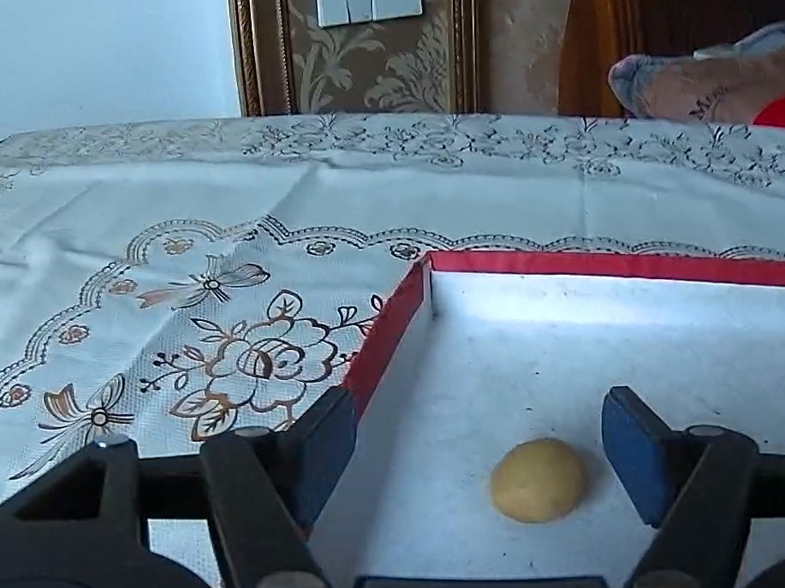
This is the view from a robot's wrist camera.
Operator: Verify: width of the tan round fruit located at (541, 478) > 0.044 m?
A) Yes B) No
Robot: B) No
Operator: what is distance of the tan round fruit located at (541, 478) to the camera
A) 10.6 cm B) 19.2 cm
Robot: B) 19.2 cm
